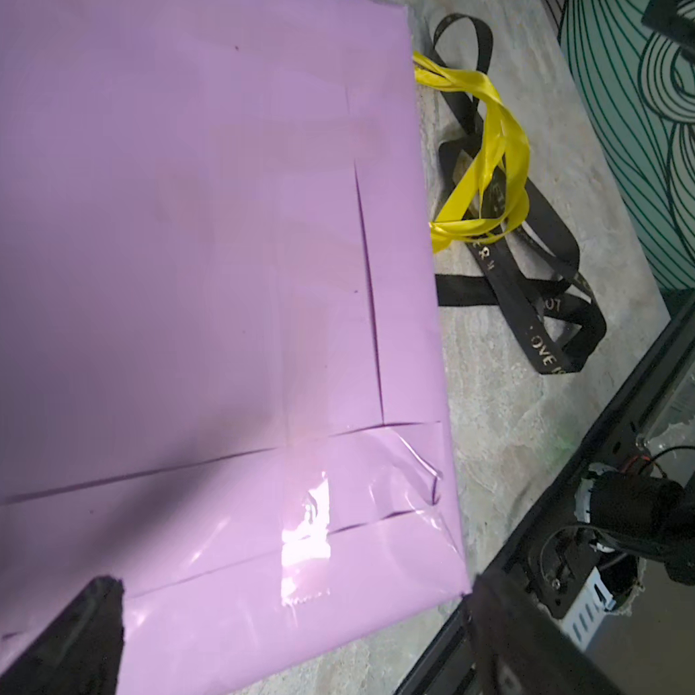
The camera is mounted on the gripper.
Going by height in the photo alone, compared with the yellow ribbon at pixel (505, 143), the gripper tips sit lower.
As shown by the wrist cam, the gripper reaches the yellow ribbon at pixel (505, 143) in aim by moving up.
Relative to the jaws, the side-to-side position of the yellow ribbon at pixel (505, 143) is 17 centimetres right.
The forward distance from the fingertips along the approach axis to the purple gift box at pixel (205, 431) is 5 centimetres.
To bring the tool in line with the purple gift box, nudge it left.
